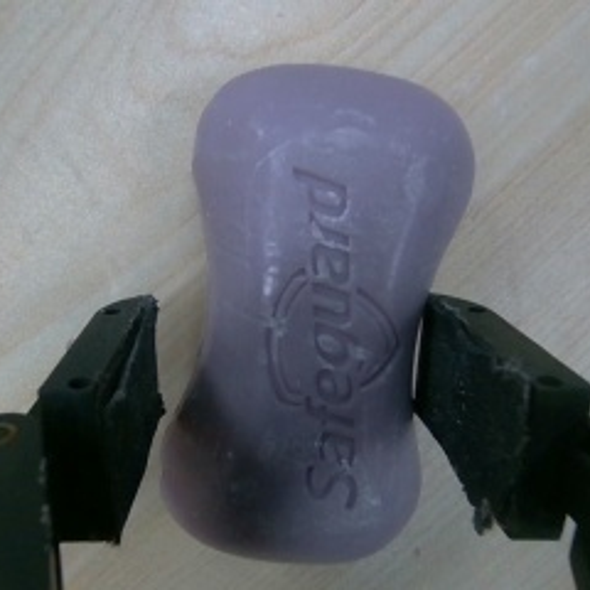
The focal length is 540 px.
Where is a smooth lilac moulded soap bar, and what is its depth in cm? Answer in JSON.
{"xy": [335, 153], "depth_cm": 7.3}
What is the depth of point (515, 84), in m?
0.118
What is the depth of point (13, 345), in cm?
11.9
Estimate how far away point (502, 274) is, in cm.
12.2
